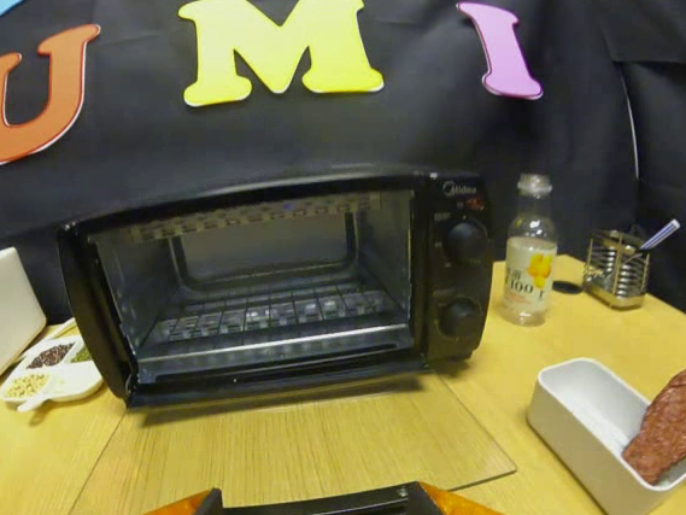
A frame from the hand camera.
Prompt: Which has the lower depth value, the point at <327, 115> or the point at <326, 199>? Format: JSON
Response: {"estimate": "point at <326, 199>"}

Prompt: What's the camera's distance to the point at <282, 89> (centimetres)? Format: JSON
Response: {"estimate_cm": 58.9}

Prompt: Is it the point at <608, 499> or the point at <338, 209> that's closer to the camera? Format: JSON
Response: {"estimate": "point at <608, 499>"}

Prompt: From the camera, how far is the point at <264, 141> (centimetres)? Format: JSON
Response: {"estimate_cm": 59.5}

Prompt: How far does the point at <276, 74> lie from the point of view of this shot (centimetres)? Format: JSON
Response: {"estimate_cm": 58.1}

